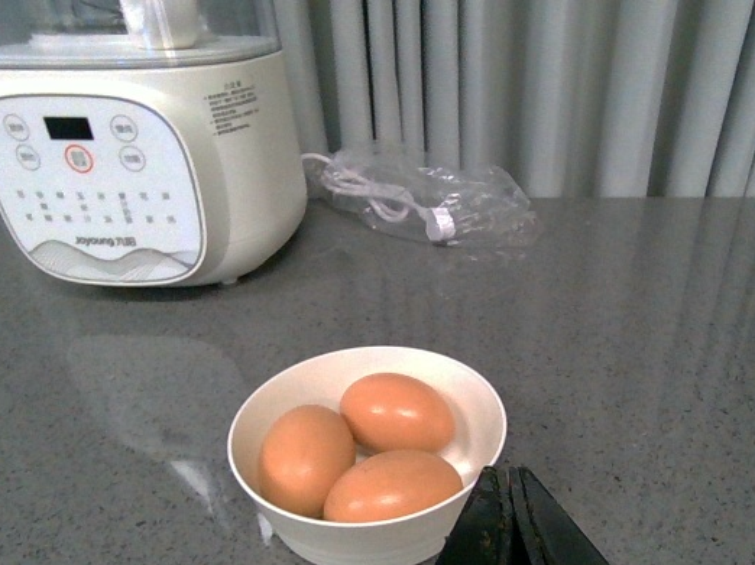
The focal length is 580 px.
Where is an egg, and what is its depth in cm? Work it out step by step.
Pixel: (397, 483)
Edge pixels: (326, 500), (454, 468)
Apparent span = sqrt((454 - 326)^2 + (500 - 468)^2) = 132 px
Physical span: about 5.3 cm
Distance = focal length * physical span / apparent span = 580 * 5.3 / 132 = 23.3 cm
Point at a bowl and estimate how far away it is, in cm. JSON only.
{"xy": [401, 542], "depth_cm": 21.6}
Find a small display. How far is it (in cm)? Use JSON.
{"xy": [62, 129], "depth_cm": 37.1}
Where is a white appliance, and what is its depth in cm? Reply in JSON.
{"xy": [141, 151], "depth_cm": 37.7}
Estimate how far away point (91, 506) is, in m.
0.272
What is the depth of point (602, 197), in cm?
69.1
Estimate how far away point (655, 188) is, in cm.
69.5
